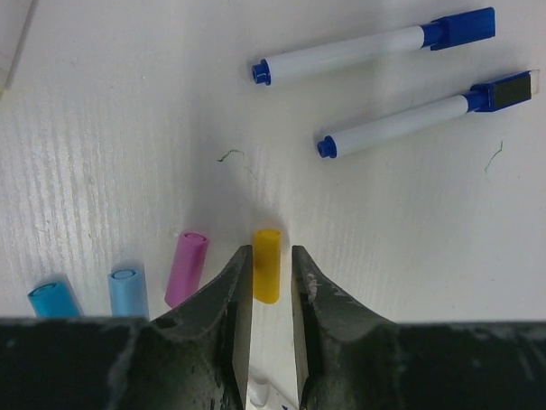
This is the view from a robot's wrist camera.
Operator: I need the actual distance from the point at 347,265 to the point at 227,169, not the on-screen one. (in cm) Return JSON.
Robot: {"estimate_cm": 7.4}
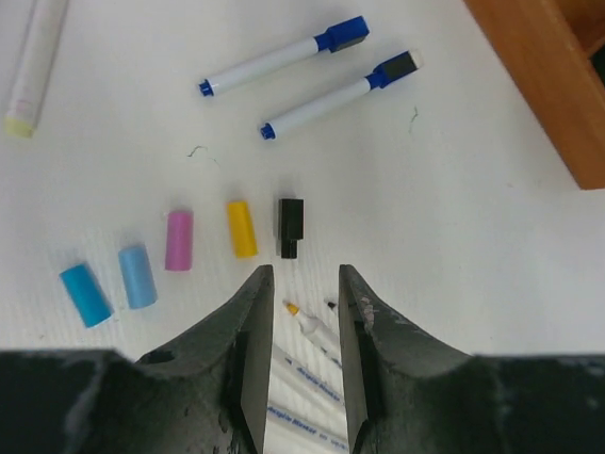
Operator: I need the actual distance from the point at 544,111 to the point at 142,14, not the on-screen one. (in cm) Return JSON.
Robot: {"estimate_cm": 26.0}
